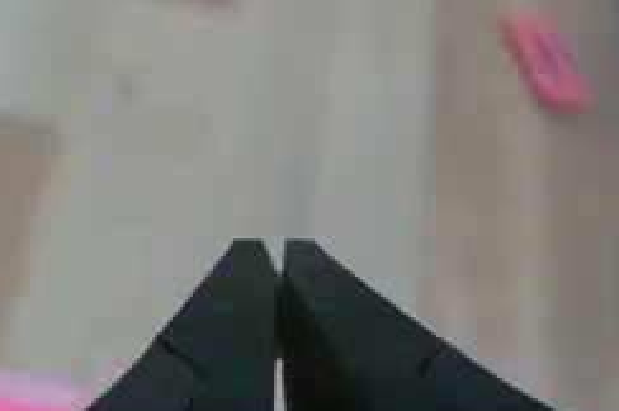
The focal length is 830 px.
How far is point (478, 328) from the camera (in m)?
0.288
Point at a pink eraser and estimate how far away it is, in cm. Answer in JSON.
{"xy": [539, 49], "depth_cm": 35.3}
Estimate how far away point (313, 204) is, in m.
0.312
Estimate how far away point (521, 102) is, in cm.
34.4
